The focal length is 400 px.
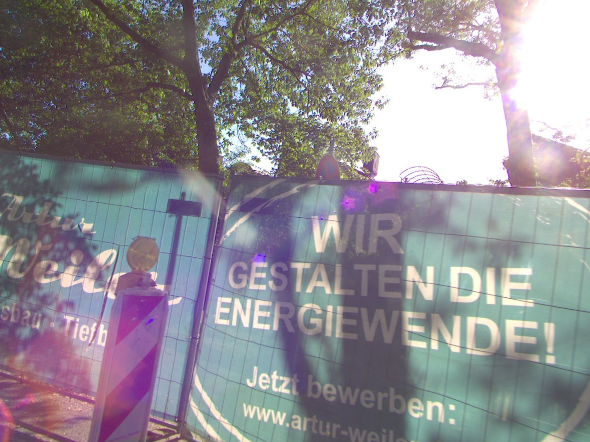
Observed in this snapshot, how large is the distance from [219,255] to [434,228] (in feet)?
4.83

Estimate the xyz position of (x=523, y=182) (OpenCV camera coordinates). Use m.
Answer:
(3.95, -0.63, 7.00)

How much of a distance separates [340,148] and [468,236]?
4856 mm

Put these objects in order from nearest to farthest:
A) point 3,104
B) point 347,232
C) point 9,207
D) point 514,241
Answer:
point 514,241
point 347,232
point 9,207
point 3,104

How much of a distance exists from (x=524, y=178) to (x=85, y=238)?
6834mm

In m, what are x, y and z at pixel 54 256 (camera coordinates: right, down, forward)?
(-1.98, 0.28, 3.28)

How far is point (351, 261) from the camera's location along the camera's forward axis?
93.4 inches

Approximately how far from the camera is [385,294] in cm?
222

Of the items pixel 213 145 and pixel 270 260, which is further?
pixel 213 145

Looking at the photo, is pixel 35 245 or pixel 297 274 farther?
pixel 35 245

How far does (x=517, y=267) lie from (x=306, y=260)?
3.78 feet

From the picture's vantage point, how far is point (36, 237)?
3341mm

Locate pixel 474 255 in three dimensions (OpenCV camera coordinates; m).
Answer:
(0.91, 0.17, 2.05)

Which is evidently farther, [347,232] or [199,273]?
[199,273]

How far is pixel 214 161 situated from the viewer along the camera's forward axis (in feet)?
26.9

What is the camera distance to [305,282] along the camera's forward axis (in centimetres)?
247

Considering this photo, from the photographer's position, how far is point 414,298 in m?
2.13

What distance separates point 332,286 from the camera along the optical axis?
7.77 feet

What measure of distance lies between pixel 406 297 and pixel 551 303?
0.66 metres

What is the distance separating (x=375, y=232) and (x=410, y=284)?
1.15 feet

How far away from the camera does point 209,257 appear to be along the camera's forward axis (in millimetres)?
2902

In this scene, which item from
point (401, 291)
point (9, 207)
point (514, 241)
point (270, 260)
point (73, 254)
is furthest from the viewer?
point (9, 207)

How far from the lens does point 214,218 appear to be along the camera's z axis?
2.97 m
